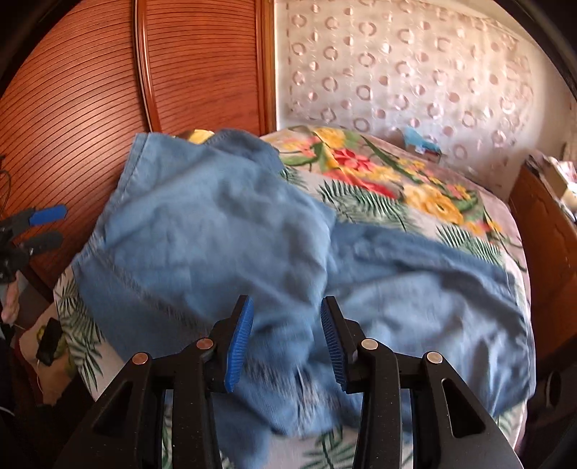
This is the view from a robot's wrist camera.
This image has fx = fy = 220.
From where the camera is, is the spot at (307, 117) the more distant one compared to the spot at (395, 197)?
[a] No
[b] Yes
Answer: [b]
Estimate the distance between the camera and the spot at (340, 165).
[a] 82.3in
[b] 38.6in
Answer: [b]
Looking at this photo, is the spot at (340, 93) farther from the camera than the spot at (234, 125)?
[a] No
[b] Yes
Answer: [b]
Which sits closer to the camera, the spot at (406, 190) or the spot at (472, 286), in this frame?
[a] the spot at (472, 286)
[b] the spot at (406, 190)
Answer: [a]
